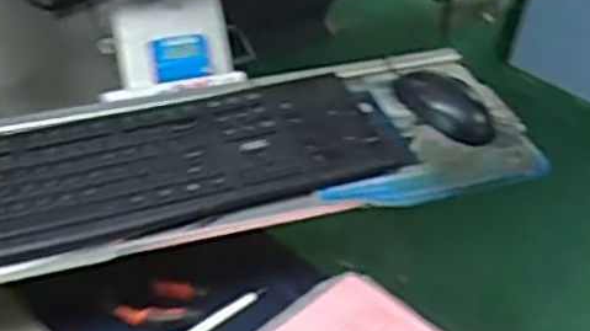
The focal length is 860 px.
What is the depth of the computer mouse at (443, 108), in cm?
85.4
